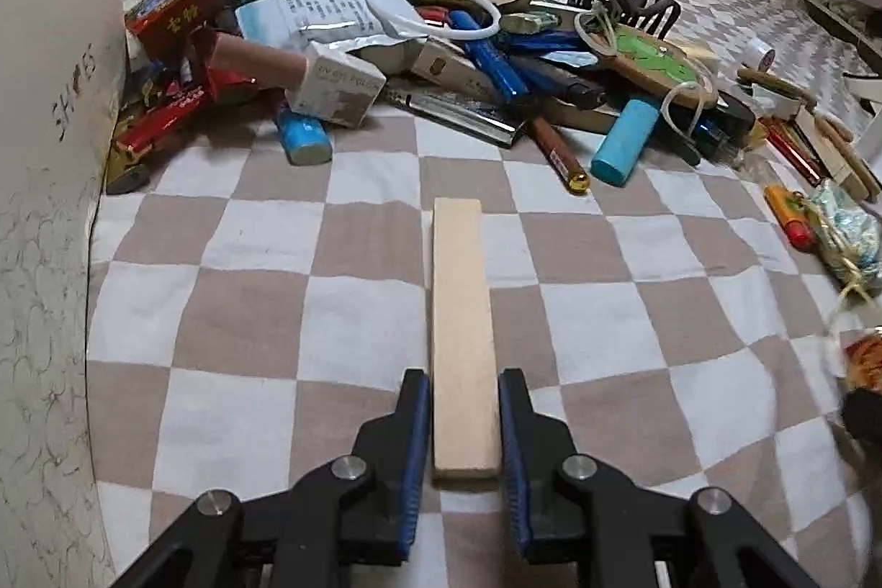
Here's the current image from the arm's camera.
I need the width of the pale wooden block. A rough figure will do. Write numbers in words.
Nineteen millimetres
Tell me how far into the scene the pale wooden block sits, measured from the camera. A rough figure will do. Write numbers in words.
One hundred twenty-seven millimetres
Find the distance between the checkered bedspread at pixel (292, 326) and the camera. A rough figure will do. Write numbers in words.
One hundred twenty-seven millimetres
